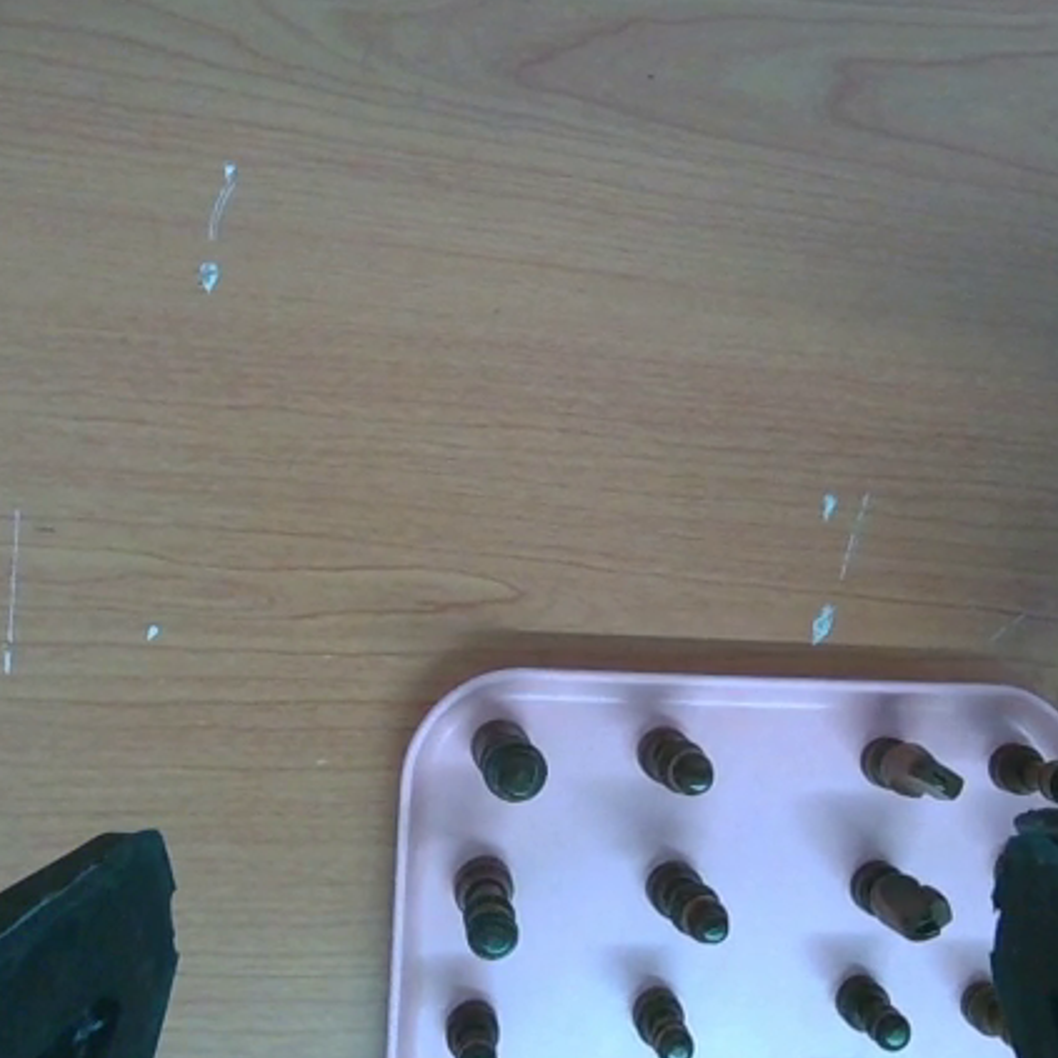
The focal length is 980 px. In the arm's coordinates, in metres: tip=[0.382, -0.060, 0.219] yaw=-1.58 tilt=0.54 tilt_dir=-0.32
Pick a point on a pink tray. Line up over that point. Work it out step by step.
Pink tray: at (791, 816)
Spot straight below the gripper: (465, 705)
Offset right in the picture ≈ 0.103 m
Offset up in the picture ≈ -0.037 m
Picture right, in the arm's axes = (cos(yaw), sin(yaw)) = (cos(-1.58), sin(-1.58)) = (-0.009, -1.000)
Picture up, in the arm's axes = (-sin(yaw), cos(yaw)) = (1.000, -0.009)
Move = offset right × picture right + offset up × picture up = 0.103 × (-0.009, -1.000) + (-0.037) × (1.000, -0.009) = (-0.038, -0.103) m
Target = tip + move = (0.382, -0.060) + (-0.038, -0.103) = (0.344, -0.163) m
Length of the move = √((-0.038)² + (-0.103)²) = 0.110 m
Lined up before the move (within 0.02 m)? 0.110 ≥ 0.02, so no
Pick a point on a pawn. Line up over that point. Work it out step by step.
Pawn: at (669, 754)
Spot straight below the gripper: (465, 705)
Offset right in the picture ≈ 0.057 m
Offset up in the picture ≈ -0.012 m
Picture right, in the arm's axes = (cos(yaw), sin(yaw)) = (cos(-1.58), sin(-1.58)) = (-0.009, -1.000)
Picture up, in the arm's axes = (-sin(yaw), cos(yaw)) = (1.000, -0.009)
Move = offset right × picture right + offset up × picture up = 0.057 × (-0.009, -1.000) + (-0.012) × (1.000, -0.009) = (-0.013, -0.057) m
Target = tip + move = (0.382, -0.060) + (-0.013, -0.057) = (0.369, -0.117) m
Length of the move = √((-0.013)² + (-0.057)²) = 0.058 m
Lined up before the move (within 0.02 m)? 0.058 ≥ 0.02, so no
